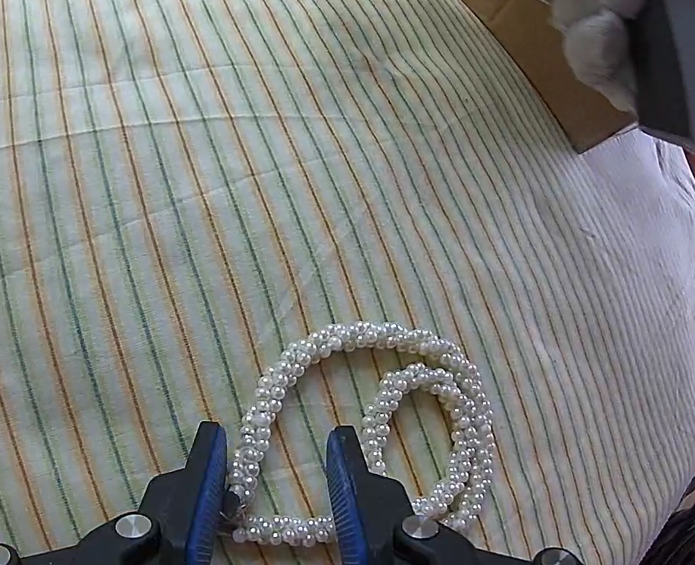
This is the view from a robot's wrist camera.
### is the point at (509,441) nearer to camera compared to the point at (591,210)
Yes.

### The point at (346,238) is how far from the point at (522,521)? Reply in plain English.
Close to 126 millimetres.

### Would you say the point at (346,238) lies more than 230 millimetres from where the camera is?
No.

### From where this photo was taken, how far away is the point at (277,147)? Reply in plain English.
The depth is 156 millimetres.

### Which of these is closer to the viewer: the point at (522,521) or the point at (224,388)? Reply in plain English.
The closer one is the point at (224,388).

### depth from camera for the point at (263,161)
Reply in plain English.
Around 152 millimetres.

